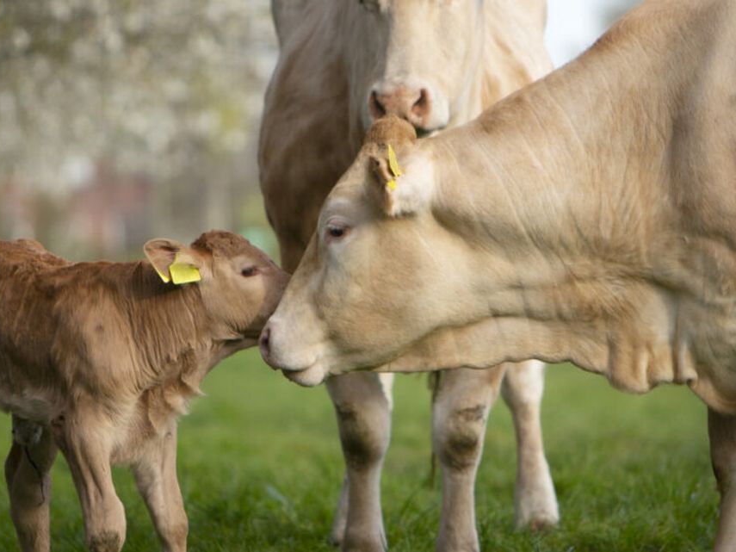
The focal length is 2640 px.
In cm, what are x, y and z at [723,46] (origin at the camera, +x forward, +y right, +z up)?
(836, 113, 73)

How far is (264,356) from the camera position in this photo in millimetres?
8583

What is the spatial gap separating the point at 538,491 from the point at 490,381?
6.88 ft

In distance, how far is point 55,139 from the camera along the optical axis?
40342 millimetres

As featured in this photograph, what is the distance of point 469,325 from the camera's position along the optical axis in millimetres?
8629

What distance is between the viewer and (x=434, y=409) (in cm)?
1114

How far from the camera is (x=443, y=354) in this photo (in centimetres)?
869

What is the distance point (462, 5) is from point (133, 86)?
2303cm

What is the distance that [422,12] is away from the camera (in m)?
10.1

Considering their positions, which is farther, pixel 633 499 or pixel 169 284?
pixel 633 499

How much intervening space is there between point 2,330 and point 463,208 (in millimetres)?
2026

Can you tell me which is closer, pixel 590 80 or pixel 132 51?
pixel 590 80

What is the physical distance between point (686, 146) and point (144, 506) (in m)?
5.73

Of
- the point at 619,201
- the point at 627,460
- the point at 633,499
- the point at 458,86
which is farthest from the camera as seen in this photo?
the point at 627,460

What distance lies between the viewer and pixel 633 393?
8.54 m

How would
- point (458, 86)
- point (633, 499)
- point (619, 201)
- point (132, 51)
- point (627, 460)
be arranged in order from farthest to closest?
point (132, 51), point (627, 460), point (633, 499), point (458, 86), point (619, 201)

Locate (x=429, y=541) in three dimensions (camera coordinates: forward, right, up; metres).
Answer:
(11.57, 0.27, -1.16)

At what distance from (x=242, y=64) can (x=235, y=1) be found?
181 inches

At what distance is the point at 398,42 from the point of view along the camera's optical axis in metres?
9.91

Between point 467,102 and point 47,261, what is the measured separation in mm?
1796

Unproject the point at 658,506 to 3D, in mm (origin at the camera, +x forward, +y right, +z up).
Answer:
(11961, 1314, -1045)

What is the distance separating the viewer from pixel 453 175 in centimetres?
842

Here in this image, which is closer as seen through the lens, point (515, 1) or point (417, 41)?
point (417, 41)
